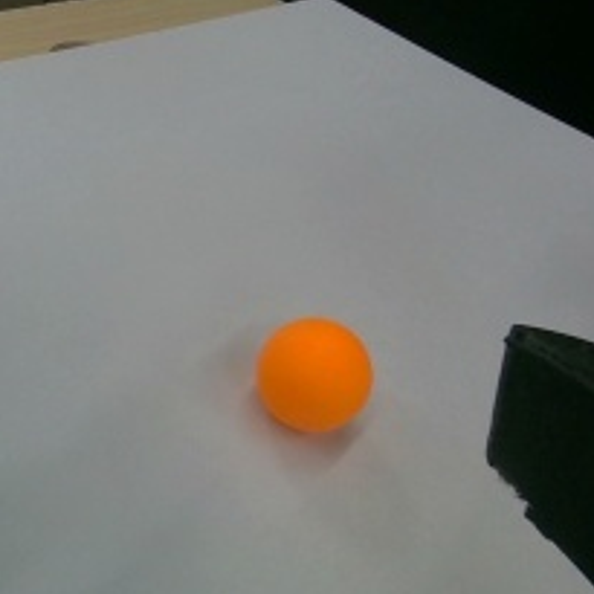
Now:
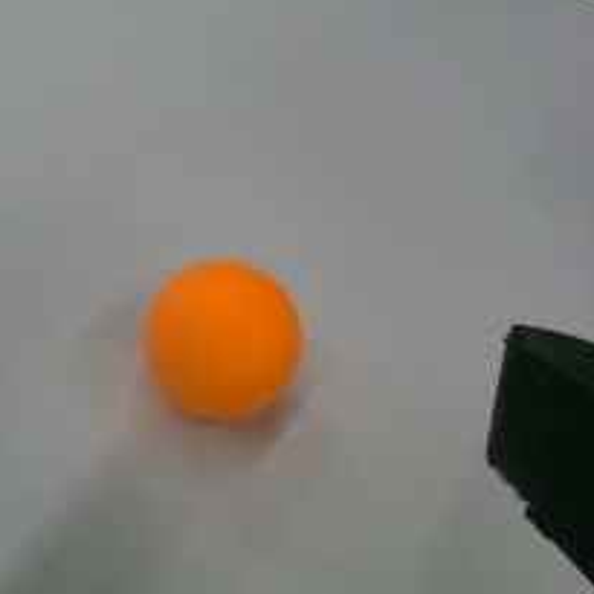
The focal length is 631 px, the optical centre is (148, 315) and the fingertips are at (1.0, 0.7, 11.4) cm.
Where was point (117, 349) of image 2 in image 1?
[226, 377]
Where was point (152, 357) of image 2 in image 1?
[262, 383]
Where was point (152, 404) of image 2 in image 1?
[253, 420]
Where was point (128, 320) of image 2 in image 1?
[234, 357]
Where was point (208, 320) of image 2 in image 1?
[310, 357]
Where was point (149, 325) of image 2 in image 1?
[262, 360]
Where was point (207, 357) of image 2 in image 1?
[308, 384]
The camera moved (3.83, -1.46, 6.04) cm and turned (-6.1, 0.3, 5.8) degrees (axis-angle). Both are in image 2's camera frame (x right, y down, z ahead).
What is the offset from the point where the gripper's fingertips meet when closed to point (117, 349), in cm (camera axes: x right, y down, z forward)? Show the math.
Same point in image 1: (226, 377)
Lens distortion: small
Without the rotation = (226, 377) rotated by (6.1, -0.3, -5.8) degrees = (225, 302)
Disparity in x = 225 - 117 = 108 px
Pixels from centre = 225 - 148 = 77 px
Depth = (focal length * move right - pixels from centre * move ahead) / disparity = (631 * 3.83 - 77 * 6.04) / 108 = (2416.73 - 465.08) / 108 = 1951.65 / 108 = 18.1 cm
Right of the camera = (x - centre x) * depth / focal length = (117 - 148) * 18.1 / 631 = -0.9 cm
Down from the camera = (y - centre y) * depth / focal length = (349 - 315) * 18.1 / 631 = 1.0 cm
From the fingertips = (right, down, depth) - fingertips = (-0.9, 1.0, 18.1) - (1.0, 0.7, 11.4) = (-1.9, 0.3, 6.7) cm
Between the fingers? no
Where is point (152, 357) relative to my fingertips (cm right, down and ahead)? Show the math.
Same point in image 1: (262, 383)
Lens distortion: small
Without the rotation = (262, 383) rotated by (6.1, -0.3, -5.8) degrees = (261, 304)
Disparity in x = 261 - 152 = 109 px
Pixels from centre = 261 - 148 = 113 px
Depth = (focal length * move right - pixels from centre * move ahead) / disparity = (631 * 3.83 - 113 * 6.04) / 109 = (2416.73 - 682.52) / 109 = 1734.21 / 109 = 15.9 cm
Right of the camera = (x - centre x) * depth / focal length = (152 - 148) * 15.9 / 631 = 0.1 cm
Down from the camera = (y - centre y) * depth / focal length = (357 - 315) * 15.9 / 631 = 1.1 cm
From the fingertips = (right, down, depth) - fingertips = (0.1, 1.1, 15.9) - (1.0, 0.7, 11.4) = (-0.9, 0.4, 4.5) cm
Between the fingers? no
